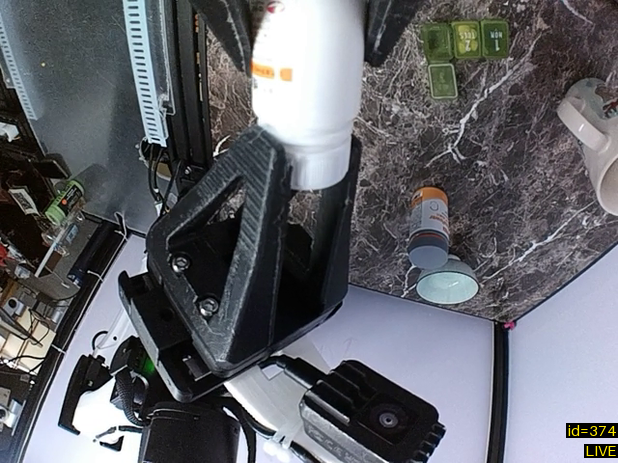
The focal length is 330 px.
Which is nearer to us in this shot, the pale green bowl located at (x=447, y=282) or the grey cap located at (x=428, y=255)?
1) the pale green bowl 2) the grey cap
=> 2
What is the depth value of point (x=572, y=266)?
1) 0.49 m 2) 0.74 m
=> 1
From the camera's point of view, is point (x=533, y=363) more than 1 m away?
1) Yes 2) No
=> 2
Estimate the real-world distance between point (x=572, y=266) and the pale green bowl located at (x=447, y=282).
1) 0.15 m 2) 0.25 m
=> 2
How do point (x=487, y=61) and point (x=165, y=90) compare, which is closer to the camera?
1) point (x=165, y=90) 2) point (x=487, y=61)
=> 2
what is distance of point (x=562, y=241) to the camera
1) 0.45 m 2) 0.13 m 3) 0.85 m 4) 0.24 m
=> 1
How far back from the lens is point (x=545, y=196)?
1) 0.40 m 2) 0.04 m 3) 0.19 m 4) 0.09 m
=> 1
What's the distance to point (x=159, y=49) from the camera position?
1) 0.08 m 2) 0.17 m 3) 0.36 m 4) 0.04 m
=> 3
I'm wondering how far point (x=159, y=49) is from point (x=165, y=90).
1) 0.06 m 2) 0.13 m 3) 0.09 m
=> 1
